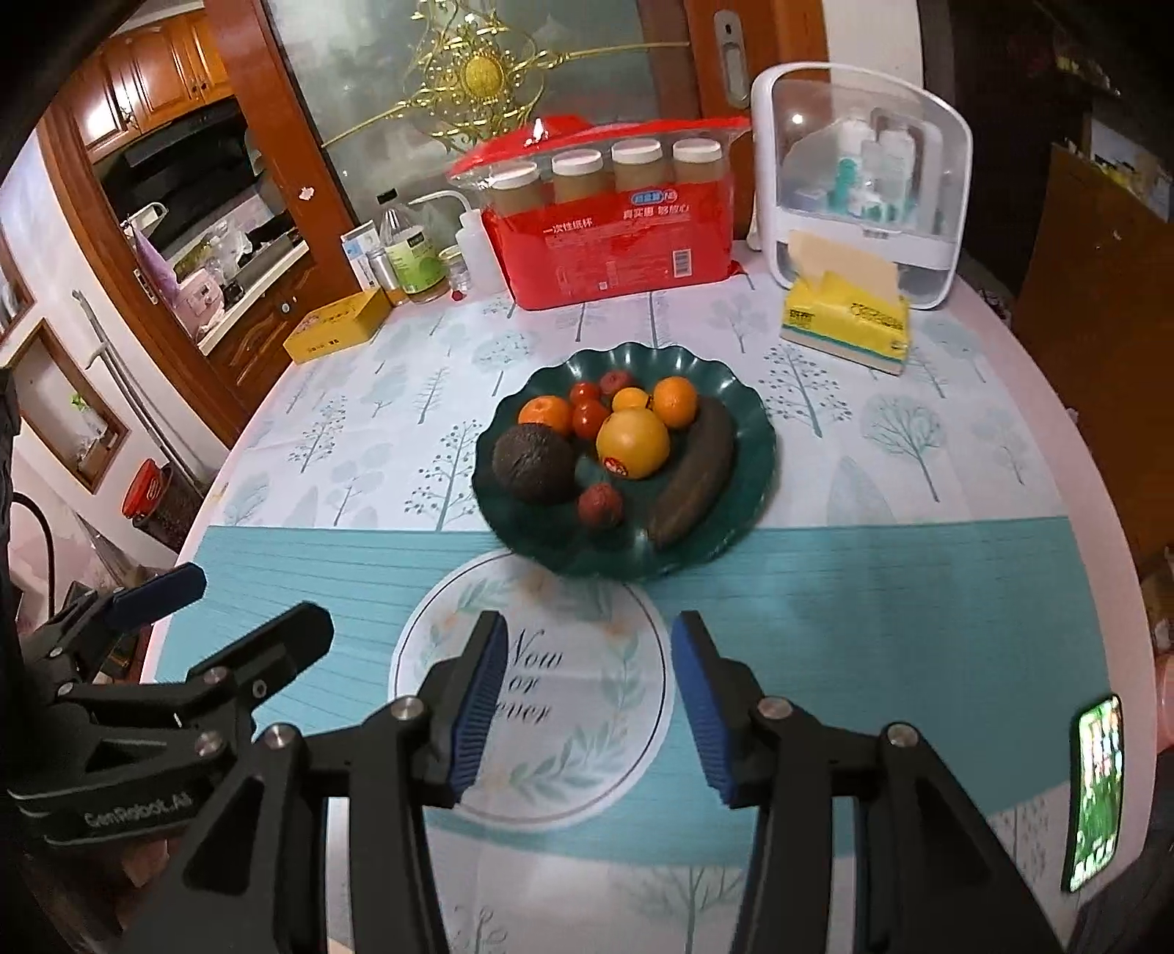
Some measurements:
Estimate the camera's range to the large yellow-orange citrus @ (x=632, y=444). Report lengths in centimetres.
approximately 31.5 cm

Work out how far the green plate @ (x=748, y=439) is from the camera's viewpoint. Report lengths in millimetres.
approximately 333 mm

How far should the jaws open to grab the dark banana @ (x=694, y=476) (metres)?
approximately 0.037 m

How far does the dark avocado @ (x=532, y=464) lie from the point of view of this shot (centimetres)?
approximately 31.5 cm

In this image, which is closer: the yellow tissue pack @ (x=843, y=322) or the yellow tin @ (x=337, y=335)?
the yellow tissue pack

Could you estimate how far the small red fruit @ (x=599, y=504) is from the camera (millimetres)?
approximately 311 mm

